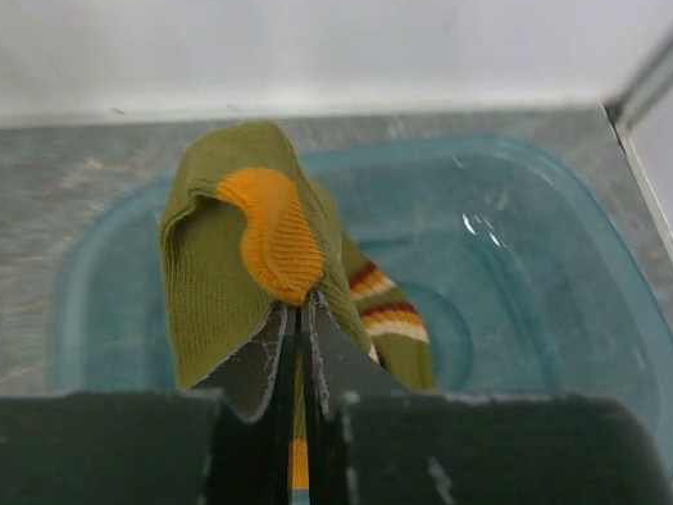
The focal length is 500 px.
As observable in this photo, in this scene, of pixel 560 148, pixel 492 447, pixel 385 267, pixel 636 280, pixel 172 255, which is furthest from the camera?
pixel 560 148

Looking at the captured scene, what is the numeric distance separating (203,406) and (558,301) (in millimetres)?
397

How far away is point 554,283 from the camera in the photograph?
1.289 ft

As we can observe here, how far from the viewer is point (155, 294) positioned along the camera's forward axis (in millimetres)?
370

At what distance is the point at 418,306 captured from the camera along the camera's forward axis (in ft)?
1.290

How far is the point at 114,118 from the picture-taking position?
1.455ft

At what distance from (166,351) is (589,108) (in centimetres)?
46.4

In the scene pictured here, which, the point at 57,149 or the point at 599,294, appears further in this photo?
the point at 57,149

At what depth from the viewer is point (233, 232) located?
143 millimetres

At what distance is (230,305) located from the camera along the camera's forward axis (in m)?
0.151

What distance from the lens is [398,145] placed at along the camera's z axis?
1.218ft

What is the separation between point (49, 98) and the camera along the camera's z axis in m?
0.435

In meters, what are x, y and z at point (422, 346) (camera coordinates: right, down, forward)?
(0.057, 0.062, 0.340)

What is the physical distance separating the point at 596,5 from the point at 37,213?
495 millimetres

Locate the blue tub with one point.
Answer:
(565, 346)

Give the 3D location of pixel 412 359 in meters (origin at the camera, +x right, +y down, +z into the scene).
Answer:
(0.048, 0.068, 0.326)

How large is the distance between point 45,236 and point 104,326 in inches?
5.24

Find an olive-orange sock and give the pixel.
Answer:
(239, 263)

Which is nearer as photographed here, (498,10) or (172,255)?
(172,255)
